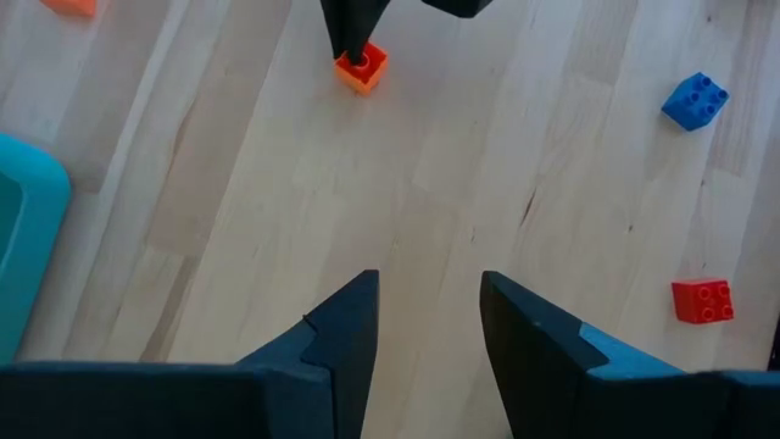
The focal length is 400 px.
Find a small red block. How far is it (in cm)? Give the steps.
Pixel: (702, 294)
Edge pixels: (699, 279), (705, 322)
Size in pixels = √((705 - 699)² + (322 - 279)²) = 43 px
Actual size ≈ 3.3 cm
Distance = focal length · actual size / size in pixels = 400 · 3.3 / 43 = 30.7 cm
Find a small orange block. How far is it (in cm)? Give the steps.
Pixel: (361, 74)
Edge pixels: (346, 84), (377, 47)
Size in pixels = √((377 - 346)² + (84 - 47)²) = 48 px
Actual size ≈ 3.7 cm
Distance = focal length · actual size / size in pixels = 400 · 3.7 / 48 = 30.8 cm
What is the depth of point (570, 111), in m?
0.337
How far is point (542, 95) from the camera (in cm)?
33.6
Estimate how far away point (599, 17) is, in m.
0.344
